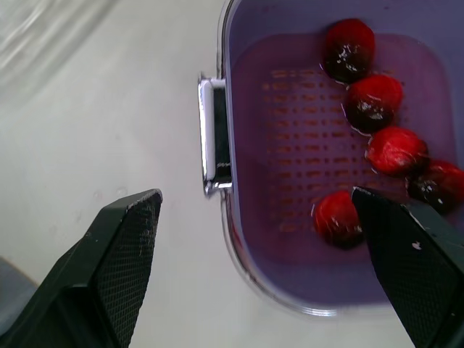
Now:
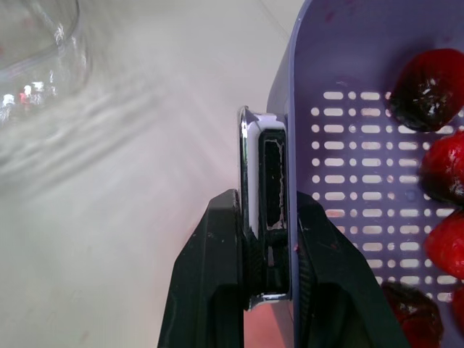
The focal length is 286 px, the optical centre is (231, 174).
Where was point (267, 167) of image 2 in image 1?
moved
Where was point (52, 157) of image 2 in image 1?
[39, 43]
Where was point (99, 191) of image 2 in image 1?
[106, 67]
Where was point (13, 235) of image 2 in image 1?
[33, 141]
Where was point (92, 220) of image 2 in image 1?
[110, 102]
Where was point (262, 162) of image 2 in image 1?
moved
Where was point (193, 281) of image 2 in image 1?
on the gripper
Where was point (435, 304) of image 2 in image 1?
out of view
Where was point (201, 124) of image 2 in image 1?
out of view
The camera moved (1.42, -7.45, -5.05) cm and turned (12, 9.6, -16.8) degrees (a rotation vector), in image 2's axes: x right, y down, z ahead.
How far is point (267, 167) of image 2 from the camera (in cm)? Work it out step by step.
In image 1: it moved, so can't triangulate
Depth ≈ 6.8 cm
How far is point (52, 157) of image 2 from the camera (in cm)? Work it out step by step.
In image 1: (39, 43)
Lens distortion: small
Without the rotation = (39, 43) rotated by (-12, -9.6, 16.8) degrees = (25, 42)
Disparity in y = 42 - 157 = -115 px
Pixels from centre = 42 - 174 = -132 px
Depth = (focal length × move down - pixels from centre × move ahead) / disparity = (286 × (-7.45) - (-132) × (-5.05)) / (-115) = (-2130.7 - 666.6) / (-115) = -2797.3 / (-115) = 24.3 cm
